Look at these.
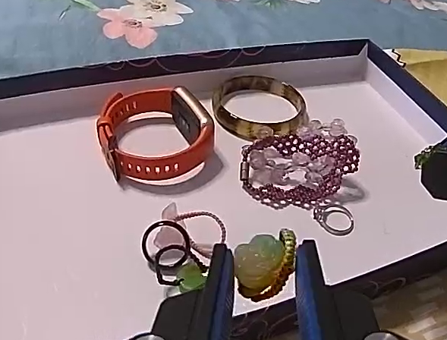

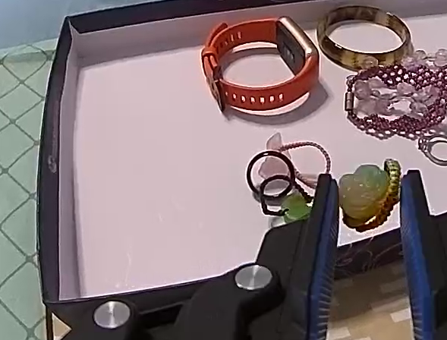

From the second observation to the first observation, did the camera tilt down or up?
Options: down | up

up

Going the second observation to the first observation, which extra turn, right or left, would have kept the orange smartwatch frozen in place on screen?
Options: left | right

left

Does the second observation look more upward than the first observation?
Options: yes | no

no

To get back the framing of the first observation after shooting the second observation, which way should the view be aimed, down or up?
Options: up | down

up

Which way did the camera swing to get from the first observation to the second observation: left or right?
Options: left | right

left

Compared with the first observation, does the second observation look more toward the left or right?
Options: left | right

left

